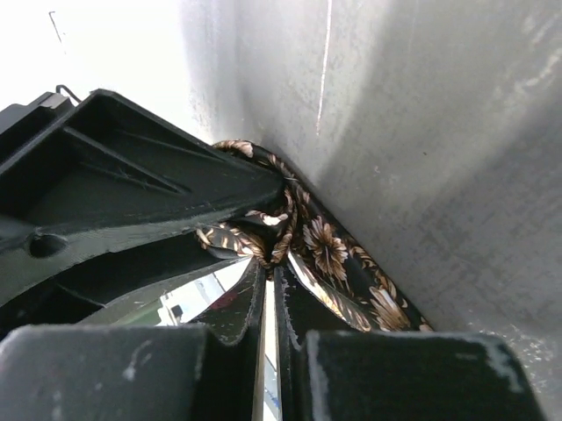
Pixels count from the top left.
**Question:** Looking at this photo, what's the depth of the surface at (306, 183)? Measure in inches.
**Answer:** 5.1 inches, roughly.

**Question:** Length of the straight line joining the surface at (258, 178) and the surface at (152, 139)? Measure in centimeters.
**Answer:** About 4.6 centimeters, straight-line.

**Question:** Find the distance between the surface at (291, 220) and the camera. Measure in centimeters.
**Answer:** Maybe 13.2 centimeters.

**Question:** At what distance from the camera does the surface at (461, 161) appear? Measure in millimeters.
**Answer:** 73 millimeters from the camera.

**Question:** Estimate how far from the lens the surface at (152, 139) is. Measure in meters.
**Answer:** 0.136 meters or so.

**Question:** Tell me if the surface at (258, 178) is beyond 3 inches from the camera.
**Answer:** Yes.

